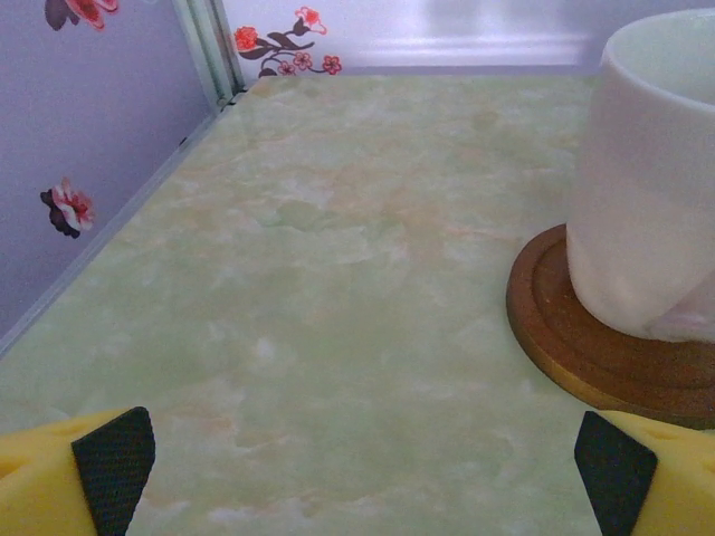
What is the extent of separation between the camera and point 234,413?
0.602 ft

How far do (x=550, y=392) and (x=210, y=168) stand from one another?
0.271 metres

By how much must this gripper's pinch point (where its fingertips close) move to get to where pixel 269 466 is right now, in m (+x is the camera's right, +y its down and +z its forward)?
(-0.035, 0.046, 0.071)

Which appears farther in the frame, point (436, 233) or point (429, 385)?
point (436, 233)

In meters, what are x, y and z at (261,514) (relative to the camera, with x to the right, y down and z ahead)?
(-0.034, 0.088, 0.155)

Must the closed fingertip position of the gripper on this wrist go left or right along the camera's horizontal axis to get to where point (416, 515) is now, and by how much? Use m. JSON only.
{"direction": "right", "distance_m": 0.019}

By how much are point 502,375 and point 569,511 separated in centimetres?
5.3

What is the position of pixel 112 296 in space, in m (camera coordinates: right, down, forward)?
(-0.135, 0.016, 0.241)

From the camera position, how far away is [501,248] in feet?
0.772

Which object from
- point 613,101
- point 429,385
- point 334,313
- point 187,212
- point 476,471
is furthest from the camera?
point 187,212

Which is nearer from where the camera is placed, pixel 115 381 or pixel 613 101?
pixel 613 101

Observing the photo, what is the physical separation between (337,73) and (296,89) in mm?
67

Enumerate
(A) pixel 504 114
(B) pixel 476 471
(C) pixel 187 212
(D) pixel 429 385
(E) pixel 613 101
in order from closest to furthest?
(E) pixel 613 101 < (B) pixel 476 471 < (D) pixel 429 385 < (C) pixel 187 212 < (A) pixel 504 114

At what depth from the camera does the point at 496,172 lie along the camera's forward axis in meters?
0.285

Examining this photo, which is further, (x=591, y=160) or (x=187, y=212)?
(x=187, y=212)

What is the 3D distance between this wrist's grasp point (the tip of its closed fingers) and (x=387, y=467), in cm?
8.1

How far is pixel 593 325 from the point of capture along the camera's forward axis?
0.183 m

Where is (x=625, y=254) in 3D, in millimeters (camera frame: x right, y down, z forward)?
(89, -5, 146)

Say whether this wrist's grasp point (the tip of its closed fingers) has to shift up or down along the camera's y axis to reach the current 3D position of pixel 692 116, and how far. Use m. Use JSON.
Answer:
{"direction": "up", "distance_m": 0.067}

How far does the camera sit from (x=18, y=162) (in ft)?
0.935

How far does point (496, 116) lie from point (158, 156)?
300 millimetres

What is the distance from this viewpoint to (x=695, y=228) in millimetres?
122

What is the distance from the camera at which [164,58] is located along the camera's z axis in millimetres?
404

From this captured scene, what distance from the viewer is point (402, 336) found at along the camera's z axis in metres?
0.202

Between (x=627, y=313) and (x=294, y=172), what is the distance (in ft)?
0.731

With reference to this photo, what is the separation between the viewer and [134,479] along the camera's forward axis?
9.4cm
